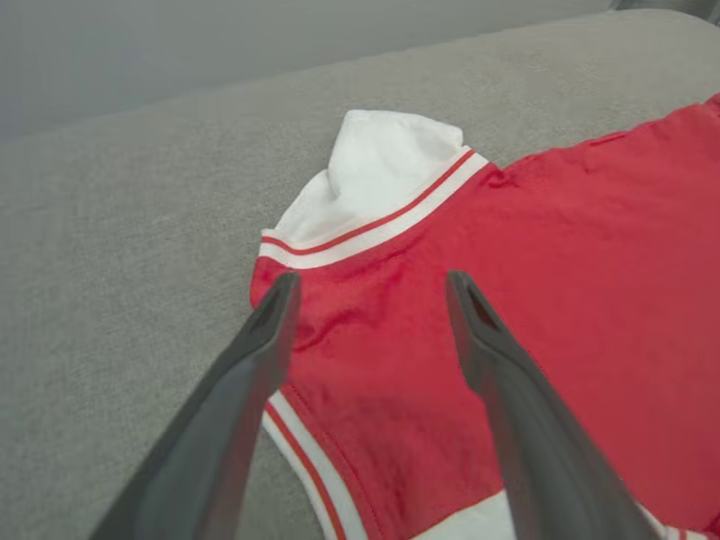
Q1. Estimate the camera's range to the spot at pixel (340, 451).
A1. 15.8 cm

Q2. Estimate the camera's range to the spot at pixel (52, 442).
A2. 15.2 cm

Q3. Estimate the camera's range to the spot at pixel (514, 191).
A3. 23.5 cm

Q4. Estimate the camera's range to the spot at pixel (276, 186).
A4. 22.8 cm

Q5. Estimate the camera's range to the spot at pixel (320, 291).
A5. 18.8 cm

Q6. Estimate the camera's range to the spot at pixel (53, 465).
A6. 14.8 cm

